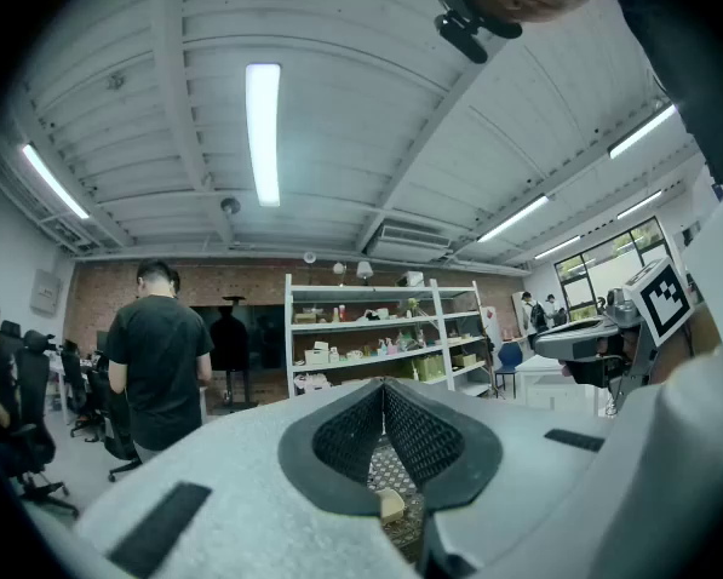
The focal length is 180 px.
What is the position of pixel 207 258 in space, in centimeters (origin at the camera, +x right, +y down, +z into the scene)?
(-223.9, -44.0, 225.0)

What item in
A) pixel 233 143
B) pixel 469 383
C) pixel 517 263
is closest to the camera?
pixel 233 143

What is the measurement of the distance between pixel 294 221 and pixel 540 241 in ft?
16.506

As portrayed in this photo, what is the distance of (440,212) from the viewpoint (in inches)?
95.78

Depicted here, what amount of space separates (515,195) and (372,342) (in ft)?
9.999

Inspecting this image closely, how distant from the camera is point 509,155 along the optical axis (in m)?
1.372

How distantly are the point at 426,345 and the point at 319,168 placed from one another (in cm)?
257.0

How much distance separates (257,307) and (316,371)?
1.058 meters

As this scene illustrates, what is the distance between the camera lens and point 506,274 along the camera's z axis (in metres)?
4.379

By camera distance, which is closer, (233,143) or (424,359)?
(233,143)

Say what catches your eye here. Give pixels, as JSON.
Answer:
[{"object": "container", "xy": [391, 503]}]

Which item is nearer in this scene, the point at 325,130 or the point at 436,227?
the point at 325,130

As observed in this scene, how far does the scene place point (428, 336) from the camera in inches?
113.69

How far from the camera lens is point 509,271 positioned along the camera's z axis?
4070 millimetres

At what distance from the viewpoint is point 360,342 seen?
2.574 metres

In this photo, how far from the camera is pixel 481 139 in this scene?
1270 millimetres

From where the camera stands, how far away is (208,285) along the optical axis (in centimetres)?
216.0

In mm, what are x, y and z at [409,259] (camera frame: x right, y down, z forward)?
(859, -531, 3157)
